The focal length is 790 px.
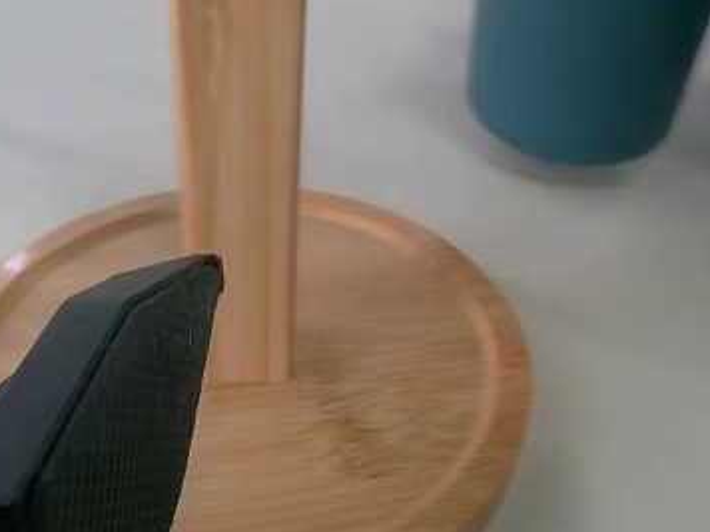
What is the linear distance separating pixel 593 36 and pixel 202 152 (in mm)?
141

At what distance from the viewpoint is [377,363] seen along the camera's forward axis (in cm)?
18.0

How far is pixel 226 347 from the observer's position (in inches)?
6.45

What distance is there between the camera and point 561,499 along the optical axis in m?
0.173

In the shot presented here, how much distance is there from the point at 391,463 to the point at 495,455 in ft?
0.068

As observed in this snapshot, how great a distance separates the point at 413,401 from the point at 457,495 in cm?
2.5

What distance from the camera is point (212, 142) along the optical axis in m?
0.137

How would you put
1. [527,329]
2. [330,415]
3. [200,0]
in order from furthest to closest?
1. [527,329]
2. [330,415]
3. [200,0]

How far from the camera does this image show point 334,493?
154 millimetres

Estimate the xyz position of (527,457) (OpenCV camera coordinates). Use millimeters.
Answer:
(39, 44, 181)

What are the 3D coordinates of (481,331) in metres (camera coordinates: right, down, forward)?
(0.030, 0.015, 0.186)

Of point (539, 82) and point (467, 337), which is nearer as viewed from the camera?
point (467, 337)

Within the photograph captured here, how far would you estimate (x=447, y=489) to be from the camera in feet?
0.501

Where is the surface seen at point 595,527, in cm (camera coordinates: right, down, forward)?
(5.1, 5.6, 16.8)

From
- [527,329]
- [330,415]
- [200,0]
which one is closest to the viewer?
[200,0]

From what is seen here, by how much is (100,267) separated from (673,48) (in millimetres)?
176

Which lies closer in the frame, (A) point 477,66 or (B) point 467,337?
(B) point 467,337

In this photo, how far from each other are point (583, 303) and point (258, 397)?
0.102 meters

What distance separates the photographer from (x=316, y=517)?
0.490ft

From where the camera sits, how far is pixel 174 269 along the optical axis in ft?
0.315

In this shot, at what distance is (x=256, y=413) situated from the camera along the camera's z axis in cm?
16.7

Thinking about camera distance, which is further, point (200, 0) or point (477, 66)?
point (477, 66)
